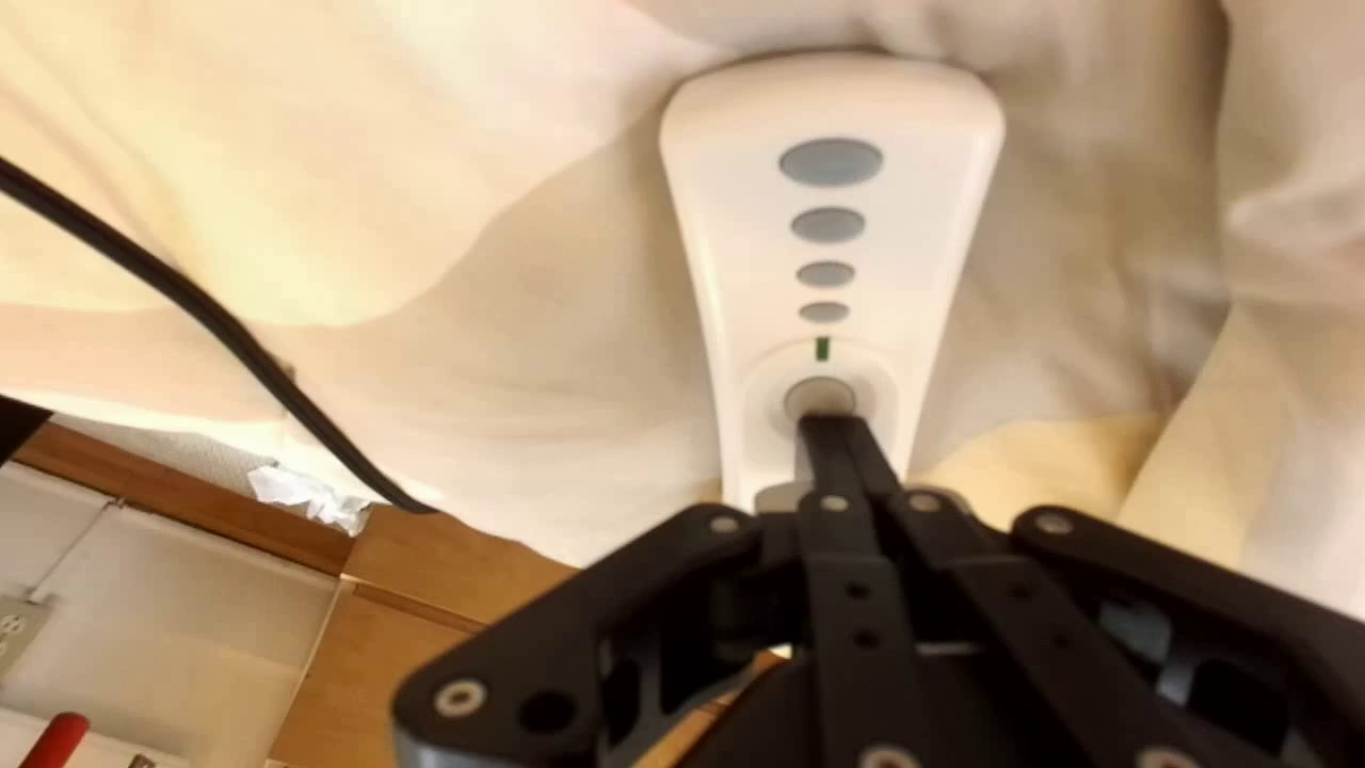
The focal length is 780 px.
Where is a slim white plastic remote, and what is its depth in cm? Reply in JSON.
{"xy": [832, 147], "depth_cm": 11.8}
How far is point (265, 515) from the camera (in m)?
1.299
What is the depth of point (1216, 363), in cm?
15.7
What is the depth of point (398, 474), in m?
0.202
